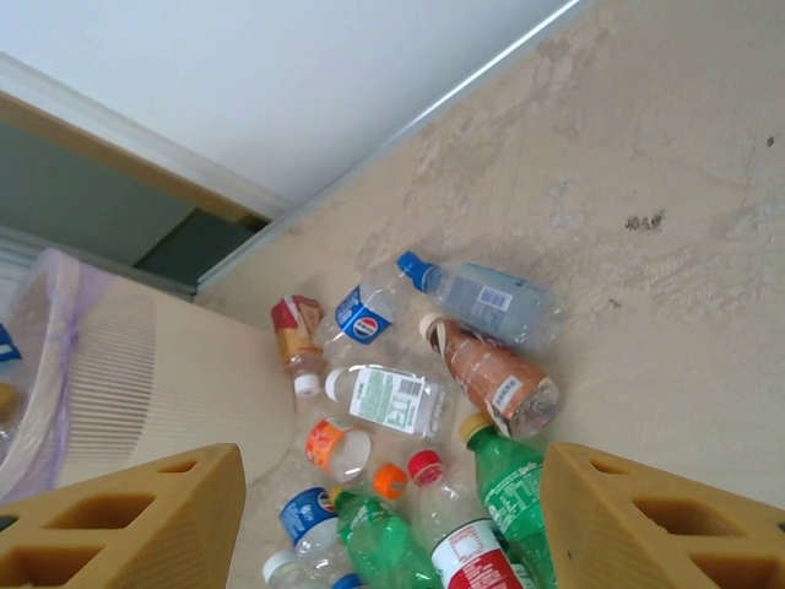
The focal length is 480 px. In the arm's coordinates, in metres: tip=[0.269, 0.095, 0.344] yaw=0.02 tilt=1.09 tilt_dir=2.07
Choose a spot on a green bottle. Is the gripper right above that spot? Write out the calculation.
Green bottle: at (510, 484)
Going straight down, the gripper lands at: (729, 502)
Gap right in the picture ≈ -0.126 m
Gap up in the picture ≈ 0.015 m
Picture right, in the arm's axes = (cos(yaw), sin(yaw)) = (cos(0.02), sin(0.02)) = (1.000, 0.020)
Picture up, in the arm's axes = (-sin(yaw), cos(yaw)) = (-0.020, 1.000)
Move = gap right × picture right + gap up × picture up = -0.126 × (1.000, 0.020) + 0.015 × (-0.020, 1.000) = (-0.126, 0.012) m
Goal = tip + move = (0.269, 0.095) + (-0.126, 0.012) = (0.143, 0.107) m
Length of the move = √((-0.126)² + 0.012²) = 0.127 m
Lined up (within 0.02 m)? 0.127 ≥ 0.02, so no
